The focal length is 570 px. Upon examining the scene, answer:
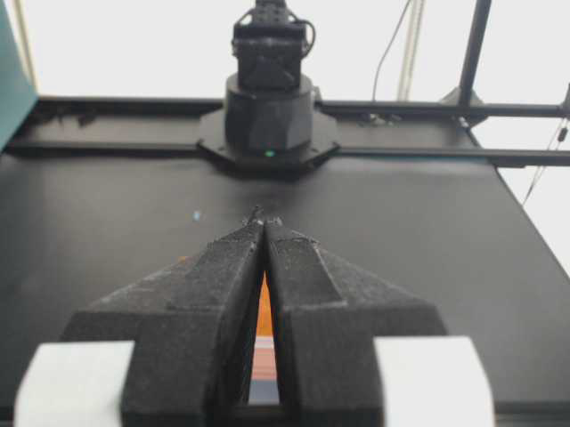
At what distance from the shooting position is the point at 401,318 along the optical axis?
9.9 centimetres

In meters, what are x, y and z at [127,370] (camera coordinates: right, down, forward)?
(-0.024, 0.026, 0.091)

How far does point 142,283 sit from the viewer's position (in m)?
0.109

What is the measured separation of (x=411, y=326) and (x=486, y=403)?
1.7 centimetres

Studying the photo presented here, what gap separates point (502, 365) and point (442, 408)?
1.2cm

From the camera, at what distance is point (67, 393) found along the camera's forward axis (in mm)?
88

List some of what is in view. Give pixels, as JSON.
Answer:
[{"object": "towel", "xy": [265, 312]}]

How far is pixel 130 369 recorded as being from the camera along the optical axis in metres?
0.091

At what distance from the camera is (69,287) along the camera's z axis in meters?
0.104

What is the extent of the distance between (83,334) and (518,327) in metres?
0.069

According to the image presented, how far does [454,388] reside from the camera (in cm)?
9.1

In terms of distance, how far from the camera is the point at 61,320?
9.0 centimetres

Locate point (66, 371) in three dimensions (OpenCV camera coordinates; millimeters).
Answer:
(-33, 26, 91)

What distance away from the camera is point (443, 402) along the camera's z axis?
9.0cm
